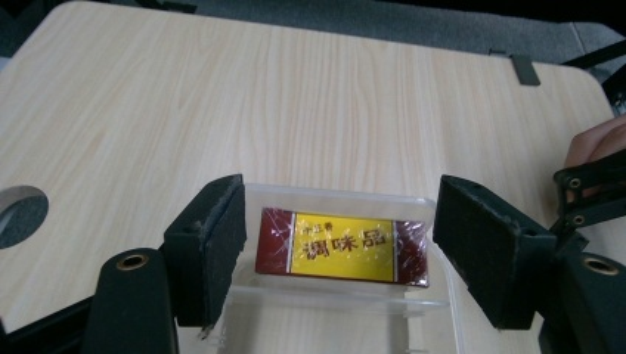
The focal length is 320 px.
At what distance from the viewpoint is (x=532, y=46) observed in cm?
148.5

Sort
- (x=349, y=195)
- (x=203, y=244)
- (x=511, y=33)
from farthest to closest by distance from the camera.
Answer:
(x=511, y=33)
(x=349, y=195)
(x=203, y=244)

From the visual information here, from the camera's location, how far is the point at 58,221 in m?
0.23

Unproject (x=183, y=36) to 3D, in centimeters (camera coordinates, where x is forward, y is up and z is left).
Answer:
(33.5, 14.9, 13.6)

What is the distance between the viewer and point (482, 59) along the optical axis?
356mm

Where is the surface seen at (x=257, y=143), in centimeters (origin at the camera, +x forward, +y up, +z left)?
(27.9, 2.9, 4.8)

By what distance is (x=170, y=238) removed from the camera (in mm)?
66

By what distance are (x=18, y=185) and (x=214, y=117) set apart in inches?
6.19

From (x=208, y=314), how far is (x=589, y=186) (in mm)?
215

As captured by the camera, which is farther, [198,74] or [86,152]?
[198,74]

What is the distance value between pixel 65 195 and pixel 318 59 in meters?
0.26

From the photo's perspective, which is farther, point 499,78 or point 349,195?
point 499,78

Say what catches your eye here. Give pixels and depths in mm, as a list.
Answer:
- red-and-yellow seasoning packet (343, 247): 93 mm

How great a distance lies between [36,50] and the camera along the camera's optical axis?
1.016ft

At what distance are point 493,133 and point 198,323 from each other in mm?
318

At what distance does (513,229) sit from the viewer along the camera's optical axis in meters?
0.07

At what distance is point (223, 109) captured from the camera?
295mm

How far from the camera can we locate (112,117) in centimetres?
28.1
